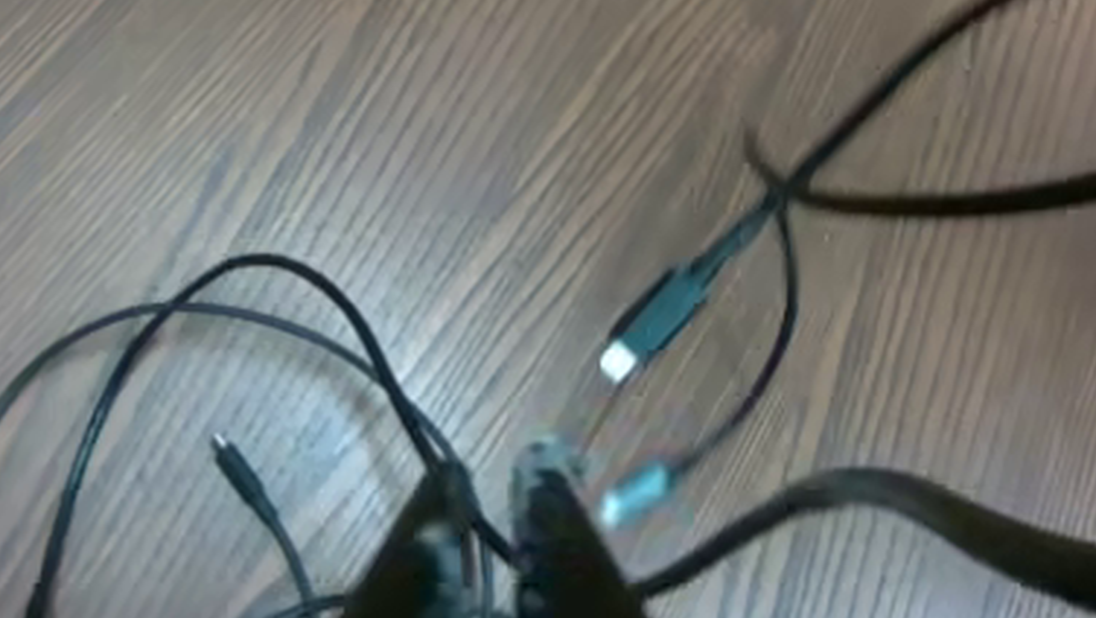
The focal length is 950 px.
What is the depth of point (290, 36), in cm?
46.5
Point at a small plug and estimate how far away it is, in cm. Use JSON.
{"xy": [671, 301], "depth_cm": 44.2}
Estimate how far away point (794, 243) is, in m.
0.465
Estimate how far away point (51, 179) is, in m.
0.421
